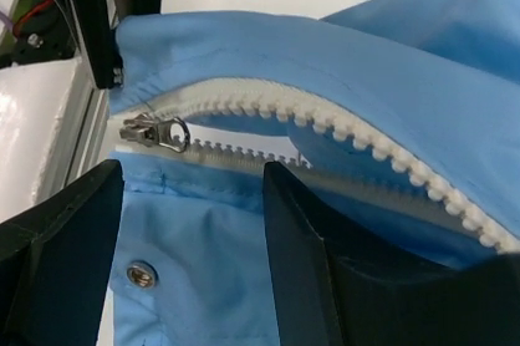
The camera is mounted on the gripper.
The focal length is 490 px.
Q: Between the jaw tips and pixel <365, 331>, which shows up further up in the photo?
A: the jaw tips
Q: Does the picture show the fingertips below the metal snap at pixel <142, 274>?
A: no
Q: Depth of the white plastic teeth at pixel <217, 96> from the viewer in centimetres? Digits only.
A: 11.7
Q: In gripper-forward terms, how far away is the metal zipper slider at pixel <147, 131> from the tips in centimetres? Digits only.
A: 1.9
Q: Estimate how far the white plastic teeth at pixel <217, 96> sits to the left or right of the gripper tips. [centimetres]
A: right 0.8
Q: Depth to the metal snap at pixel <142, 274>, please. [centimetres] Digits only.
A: 16.9
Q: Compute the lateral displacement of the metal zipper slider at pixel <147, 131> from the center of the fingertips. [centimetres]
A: left 1.6
